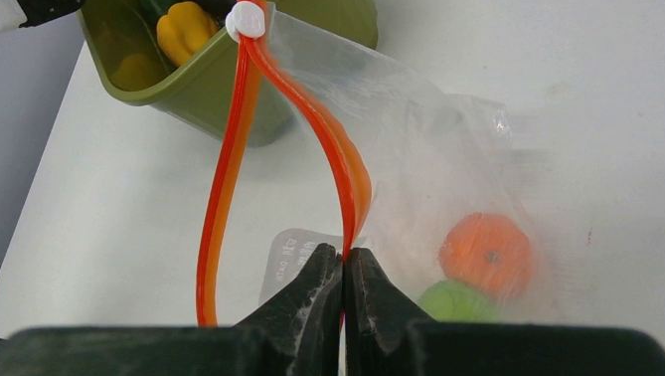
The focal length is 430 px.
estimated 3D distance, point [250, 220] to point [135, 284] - 18.3 cm
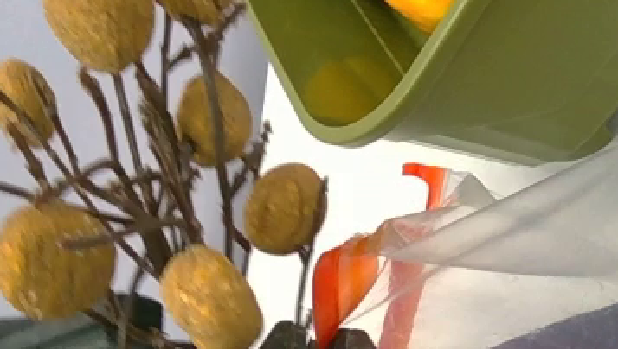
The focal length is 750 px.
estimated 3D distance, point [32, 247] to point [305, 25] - 41.7 cm
